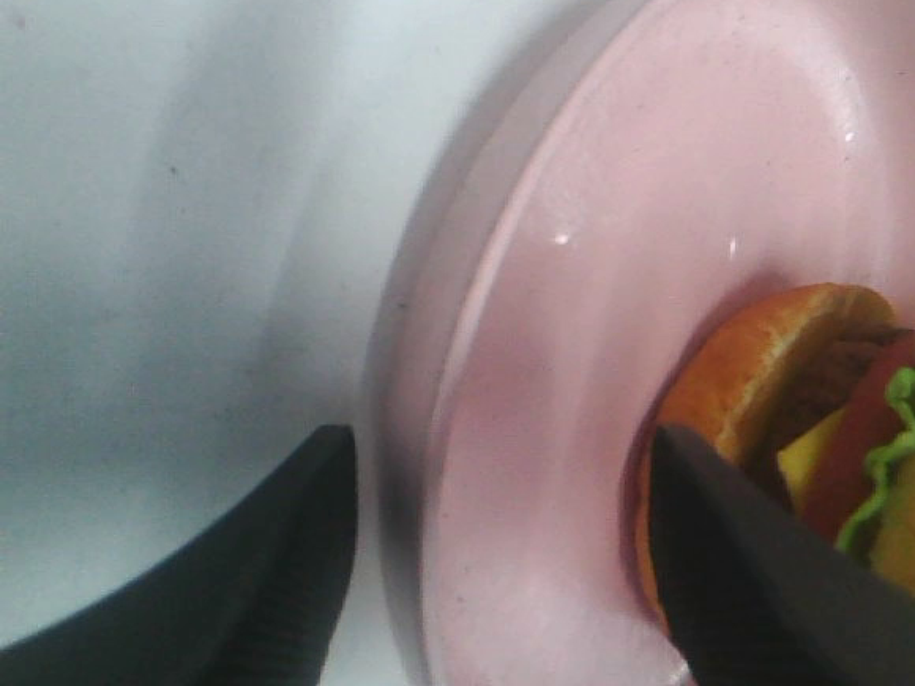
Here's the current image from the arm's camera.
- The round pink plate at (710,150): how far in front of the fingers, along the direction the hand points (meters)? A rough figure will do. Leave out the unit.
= 0.09
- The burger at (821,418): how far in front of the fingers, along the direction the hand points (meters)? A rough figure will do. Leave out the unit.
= 0.04
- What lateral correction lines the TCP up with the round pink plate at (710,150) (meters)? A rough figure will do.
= 0.05 right
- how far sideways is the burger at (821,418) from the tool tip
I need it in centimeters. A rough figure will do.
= 7 right
